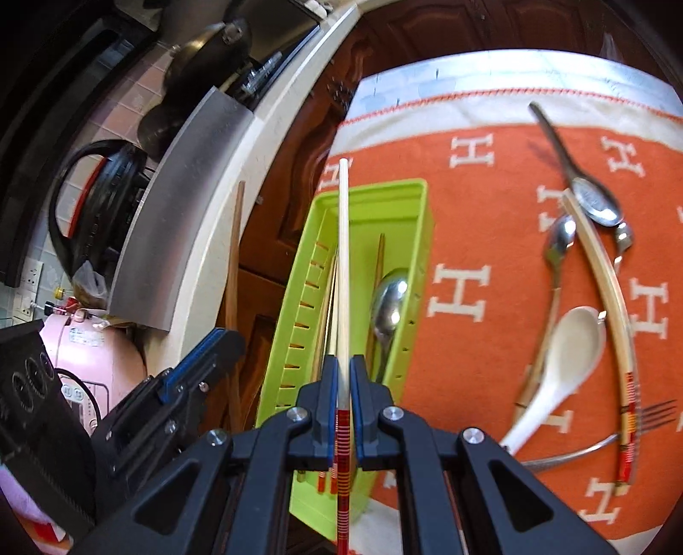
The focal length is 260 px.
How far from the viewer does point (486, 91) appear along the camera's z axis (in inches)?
8.26

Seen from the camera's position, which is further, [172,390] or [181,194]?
[181,194]

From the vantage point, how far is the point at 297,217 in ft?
1.27

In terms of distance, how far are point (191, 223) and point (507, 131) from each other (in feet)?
1.26

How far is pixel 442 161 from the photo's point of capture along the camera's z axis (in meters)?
0.23

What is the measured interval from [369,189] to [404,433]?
0.20 m

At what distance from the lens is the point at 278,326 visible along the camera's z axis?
0.750 ft

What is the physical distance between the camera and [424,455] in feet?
0.19

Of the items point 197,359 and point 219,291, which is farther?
point 219,291

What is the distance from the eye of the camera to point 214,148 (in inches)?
11.48

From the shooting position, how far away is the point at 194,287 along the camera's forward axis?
0.835 ft

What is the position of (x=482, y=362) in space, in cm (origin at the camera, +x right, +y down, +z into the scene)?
(10.2, 4.9, 16.6)

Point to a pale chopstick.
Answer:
[343,255]

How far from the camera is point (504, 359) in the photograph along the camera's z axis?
0.16 meters

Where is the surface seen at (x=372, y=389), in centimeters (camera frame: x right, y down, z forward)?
(1.2, 3.6, 9.5)

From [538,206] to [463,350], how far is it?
0.14 metres

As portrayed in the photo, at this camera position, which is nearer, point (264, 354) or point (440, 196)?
point (440, 196)
